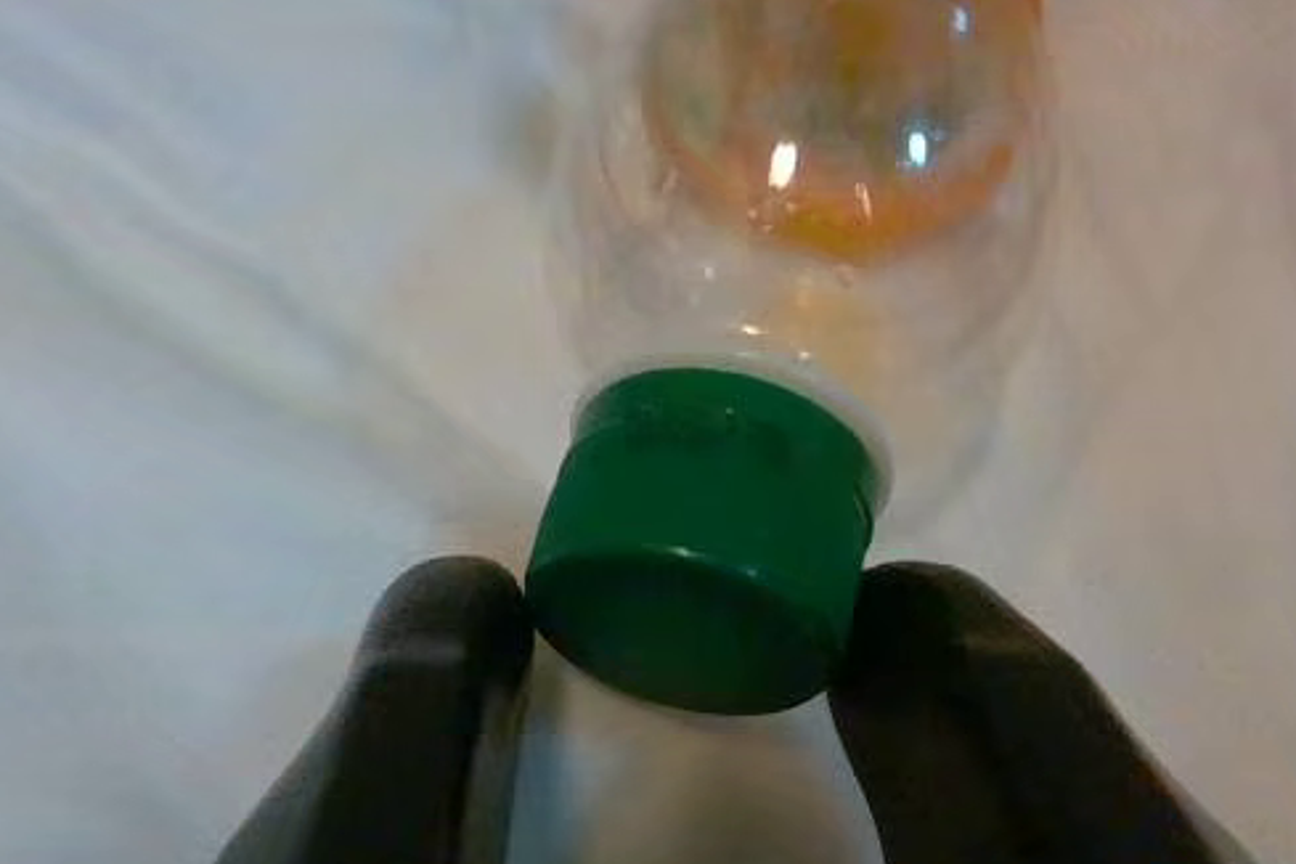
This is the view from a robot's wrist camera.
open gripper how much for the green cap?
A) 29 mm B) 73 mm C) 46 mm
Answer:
A) 29 mm
